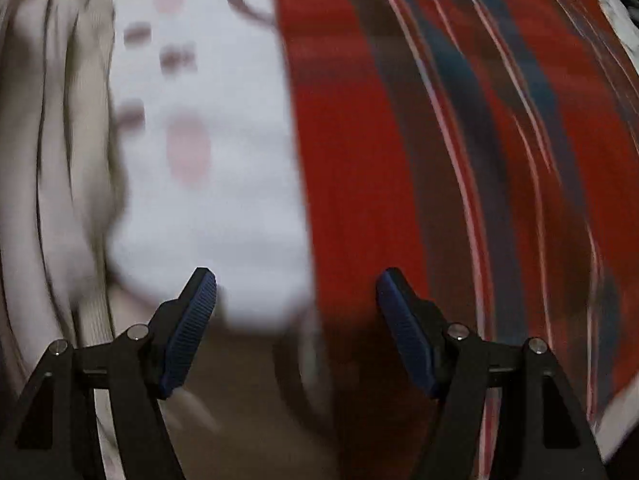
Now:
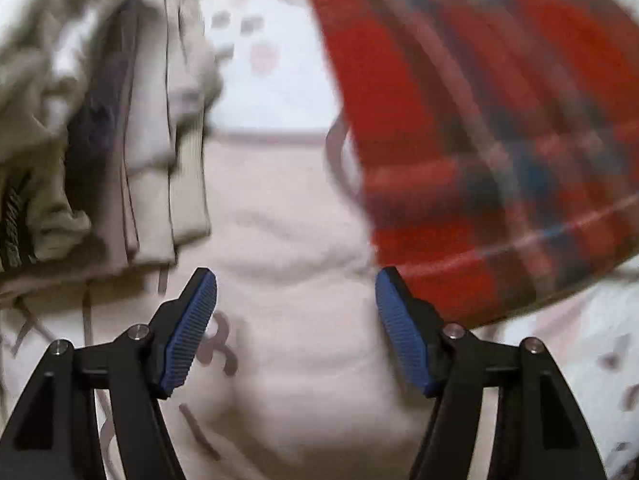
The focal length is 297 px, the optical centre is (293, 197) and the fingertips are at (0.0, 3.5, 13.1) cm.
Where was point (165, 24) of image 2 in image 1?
[40, 73]
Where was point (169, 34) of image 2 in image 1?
[47, 92]
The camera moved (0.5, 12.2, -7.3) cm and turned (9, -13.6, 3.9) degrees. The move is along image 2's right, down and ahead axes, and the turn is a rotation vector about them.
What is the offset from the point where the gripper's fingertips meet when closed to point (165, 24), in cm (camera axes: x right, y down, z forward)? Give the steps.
Same point in image 1: (40, 73)
Lens distortion: too large to triangulate
Depth ≈ 21.3 cm
Right of the camera ≈ -11.4 cm
Down from the camera ≈ -15.3 cm
Offset = (right, down, depth) − fingertips = (-11.4, -15.3, 21.3) − (0.0, 3.5, 13.1) = (-11.4, -18.8, 8.2) cm
Between the fingers? no
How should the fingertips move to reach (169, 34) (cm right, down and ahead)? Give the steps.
Same point in image 1: (47, 92)
Lens distortion: too large to triangulate
Depth ≈ 21.4 cm
Right of the camera ≈ -10.8 cm
Down from the camera ≈ -14.2 cm
Offset = (right, down, depth) − fingertips = (-10.8, -14.2, 21.4) − (0.0, 3.5, 13.1) = (-10.8, -17.7, 8.3) cm
Between the fingers? no
